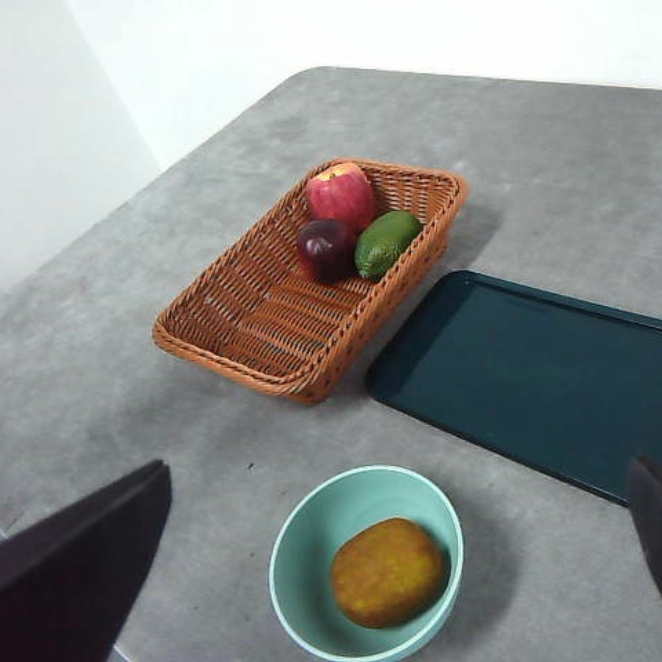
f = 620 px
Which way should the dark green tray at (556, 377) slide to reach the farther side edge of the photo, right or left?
left
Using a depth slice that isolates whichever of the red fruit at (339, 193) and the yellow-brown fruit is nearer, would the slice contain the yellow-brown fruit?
yes
